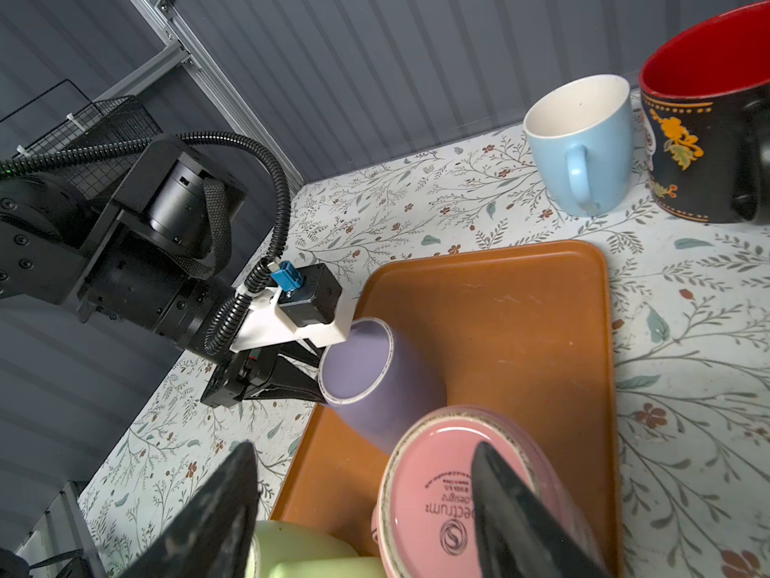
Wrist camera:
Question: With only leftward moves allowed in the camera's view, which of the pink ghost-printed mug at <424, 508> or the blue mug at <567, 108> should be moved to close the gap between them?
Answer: the blue mug

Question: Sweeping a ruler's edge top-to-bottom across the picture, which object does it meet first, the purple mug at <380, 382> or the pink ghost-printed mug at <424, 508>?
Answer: the purple mug

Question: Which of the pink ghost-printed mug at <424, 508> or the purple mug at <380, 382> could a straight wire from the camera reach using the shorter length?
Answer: the pink ghost-printed mug

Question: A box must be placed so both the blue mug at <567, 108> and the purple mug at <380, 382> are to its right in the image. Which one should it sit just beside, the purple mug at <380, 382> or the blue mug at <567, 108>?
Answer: the purple mug

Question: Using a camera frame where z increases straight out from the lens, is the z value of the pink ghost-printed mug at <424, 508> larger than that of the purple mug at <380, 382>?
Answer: no

